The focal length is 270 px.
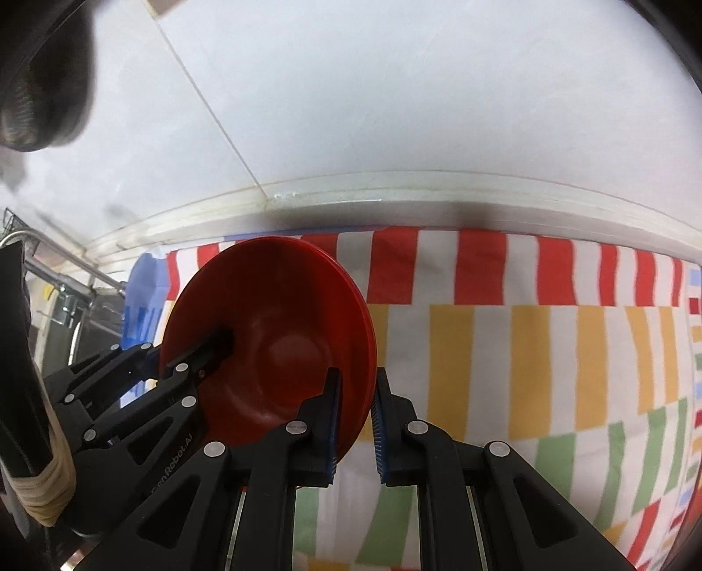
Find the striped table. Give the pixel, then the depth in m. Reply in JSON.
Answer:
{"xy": [505, 352], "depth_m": 0.172}

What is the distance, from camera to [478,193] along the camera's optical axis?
17.9 cm

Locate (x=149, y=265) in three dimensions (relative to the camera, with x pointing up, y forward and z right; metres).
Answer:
(0.046, 0.266, -0.258)

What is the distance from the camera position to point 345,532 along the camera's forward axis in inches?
5.64

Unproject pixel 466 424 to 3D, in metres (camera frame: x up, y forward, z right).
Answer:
(-0.083, 0.160, 0.076)

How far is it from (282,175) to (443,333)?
0.174m

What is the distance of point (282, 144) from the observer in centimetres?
16.5

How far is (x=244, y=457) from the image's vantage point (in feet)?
0.211

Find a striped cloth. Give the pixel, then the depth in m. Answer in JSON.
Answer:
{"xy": [527, 343], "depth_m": 0.169}

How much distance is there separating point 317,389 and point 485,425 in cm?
11.7

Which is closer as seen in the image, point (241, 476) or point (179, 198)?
point (241, 476)

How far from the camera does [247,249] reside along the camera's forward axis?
0.392 ft

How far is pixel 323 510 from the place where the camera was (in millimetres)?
153

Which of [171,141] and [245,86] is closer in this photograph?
[245,86]

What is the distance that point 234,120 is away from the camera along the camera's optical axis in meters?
0.141

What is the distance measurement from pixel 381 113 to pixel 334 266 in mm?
110

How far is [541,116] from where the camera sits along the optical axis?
108mm

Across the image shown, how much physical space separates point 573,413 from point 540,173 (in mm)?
182

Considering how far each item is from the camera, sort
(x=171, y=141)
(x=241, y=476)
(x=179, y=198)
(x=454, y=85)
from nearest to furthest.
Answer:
1. (x=241, y=476)
2. (x=454, y=85)
3. (x=171, y=141)
4. (x=179, y=198)
